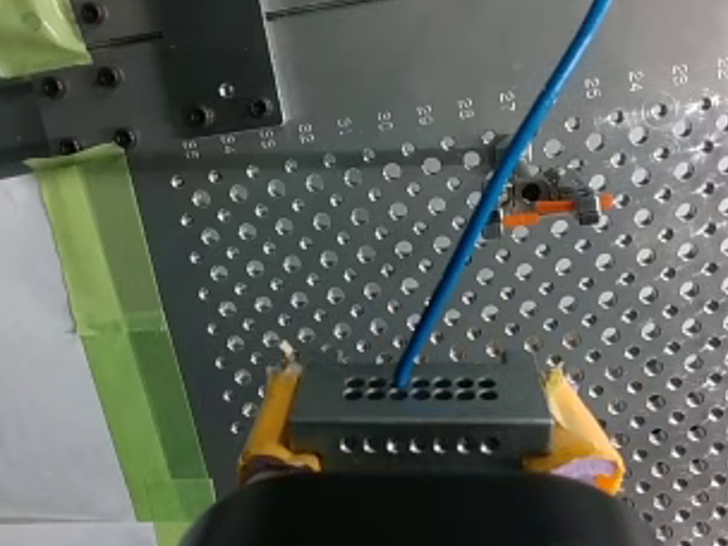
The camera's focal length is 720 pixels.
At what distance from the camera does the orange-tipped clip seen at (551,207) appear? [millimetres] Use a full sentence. Along the camera's viewing axis, the orange-tipped clip seen at (551,207) is 197 millimetres out.
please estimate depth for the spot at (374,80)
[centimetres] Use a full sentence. Along the camera's viewing axis, the spot at (374,80) is 35 centimetres out.
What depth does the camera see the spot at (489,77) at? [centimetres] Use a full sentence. The spot at (489,77) has a depth from the camera of 34 centimetres.
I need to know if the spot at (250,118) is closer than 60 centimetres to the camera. yes
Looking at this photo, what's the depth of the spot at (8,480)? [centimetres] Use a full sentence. The estimated depth of the spot at (8,480) from the camera is 44 centimetres.
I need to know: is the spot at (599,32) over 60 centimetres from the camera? no
